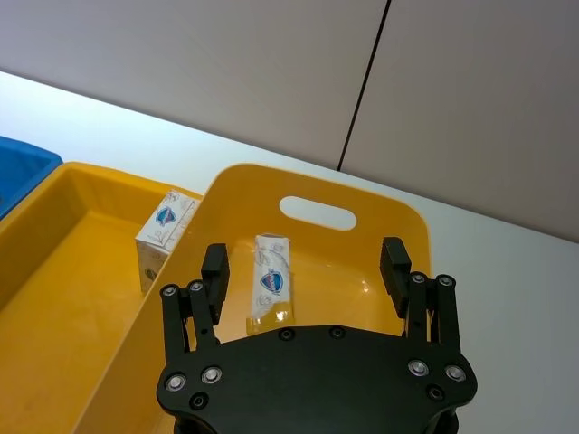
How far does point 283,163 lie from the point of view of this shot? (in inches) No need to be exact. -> ~21 in.
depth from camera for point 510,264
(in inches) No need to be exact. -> ~18 in.
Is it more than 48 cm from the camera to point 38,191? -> No.
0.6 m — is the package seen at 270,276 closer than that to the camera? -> Yes.
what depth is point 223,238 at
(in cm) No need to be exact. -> ~37 cm.
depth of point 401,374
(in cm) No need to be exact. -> ~10 cm.
